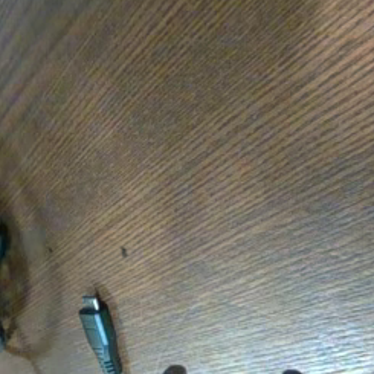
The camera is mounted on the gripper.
Now determine: pixel <339, 289> or the loose plug @ <96, 326>, which is farther from the camera?
1: pixel <339, 289>
2: the loose plug @ <96, 326>
-> 2
Now determine: pixel <362, 339> or pixel <8, 73>, which is farther from the camera?
1: pixel <8, 73>
2: pixel <362, 339>
-> 1
Now determine: pixel <52, 96> or pixel <322, 254>, which is farther from the camera?
1: pixel <322, 254>
2: pixel <52, 96>
-> 2
Now determine: pixel <345, 292> or pixel <96, 96>, which is farther from the camera?
1: pixel <96, 96>
2: pixel <345, 292>
-> 1
